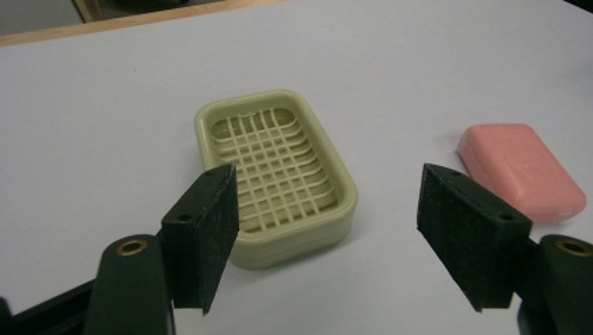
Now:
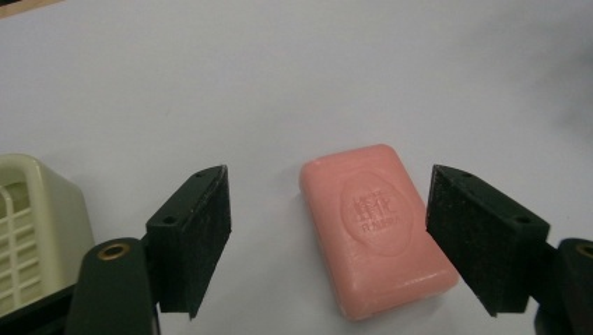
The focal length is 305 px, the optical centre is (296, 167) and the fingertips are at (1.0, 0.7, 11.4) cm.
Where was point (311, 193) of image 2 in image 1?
[478, 143]
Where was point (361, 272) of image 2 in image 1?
[523, 186]
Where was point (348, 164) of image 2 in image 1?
[503, 130]
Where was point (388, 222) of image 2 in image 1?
[536, 166]
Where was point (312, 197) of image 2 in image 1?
[479, 145]
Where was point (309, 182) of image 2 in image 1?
[477, 136]
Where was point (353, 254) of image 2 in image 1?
[515, 178]
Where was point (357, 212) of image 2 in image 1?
[514, 157]
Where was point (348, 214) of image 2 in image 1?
[508, 157]
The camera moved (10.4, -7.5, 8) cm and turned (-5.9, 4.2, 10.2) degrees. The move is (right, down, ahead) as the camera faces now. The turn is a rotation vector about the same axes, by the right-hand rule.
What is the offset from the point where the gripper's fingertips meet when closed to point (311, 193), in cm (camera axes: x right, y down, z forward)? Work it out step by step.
In image 1: (478, 143)
Lens distortion: small
Corrected for the turn = (478, 143) rotated by (5.9, -4.2, -10.2) degrees = (442, 83)
Disparity in x = 442 - 311 = 131 px
Pixels from centre = 442 - 296 = 146 px
Depth = (focal length × move right - pixels from centre × move ahead) / disparity = (305 × 10.4 - 146 × 8) / 131 = (3172 - 1168) / 131 = 2004 / 131 = 15.3 cm
Right of the camera = (x - centre x) × depth / focal length = (311 - 296) × 15.3 / 305 = 0.8 cm
Down from the camera = (y - centre y) × depth / focal length = (193 - 167) × 15.3 / 305 = 1.3 cm
From the fingertips = (right, down, depth) - fingertips = (0.8, 1.3, 15.3) - (1.0, 0.7, 11.4) = (-0.2, 0.6, 3.9) cm
If I closed now, would that point be between the fingertips? no
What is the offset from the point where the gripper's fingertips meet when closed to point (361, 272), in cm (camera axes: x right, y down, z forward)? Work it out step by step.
In image 1: (523, 186)
Lens distortion: small
Corrected for the turn = (523, 186) rotated by (5.9, -4.2, -10.2) degrees = (488, 118)
Disparity in y = 118 - 272 = -154 px
Pixels from centre = 118 - 167 = -49 px
Depth = (focal length × move down - pixels from centre × move ahead) / disparity = (305 × (-7.5) - (-49) × 8) / (-154) = (-2287.5 - (-392)) / (-154) = -1895.5 / (-154) = 12.3 cm
Right of the camera = (x - centre x) × depth / focal length = (361 - 296) × 12.3 / 305 = 2.6 cm
Down from the camera = (y - centre y) × depth / focal length = (272 - 167) × 12.3 / 305 = 4.2 cm
From the fingertips = (right, down, depth) - fingertips = (2.6, 4.2, 12.3) - (1.0, 0.7, 11.4) = (1.6, 3.5, 0.9) cm
If I closed now, would that point be between the fingertips? no
